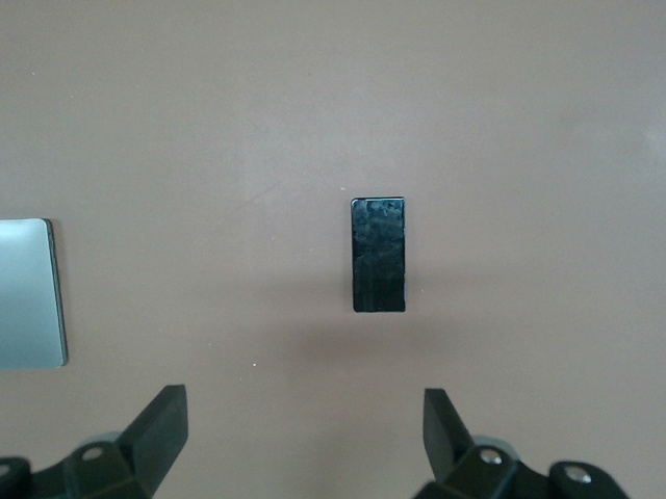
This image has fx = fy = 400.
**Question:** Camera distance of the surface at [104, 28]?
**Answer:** 527 millimeters

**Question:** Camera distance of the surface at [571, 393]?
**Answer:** 574 millimeters

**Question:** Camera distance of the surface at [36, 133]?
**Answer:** 543 millimeters

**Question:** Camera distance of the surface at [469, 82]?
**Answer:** 530 millimeters

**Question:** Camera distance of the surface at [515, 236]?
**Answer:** 551 millimeters

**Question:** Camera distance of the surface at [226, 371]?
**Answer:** 577 millimeters

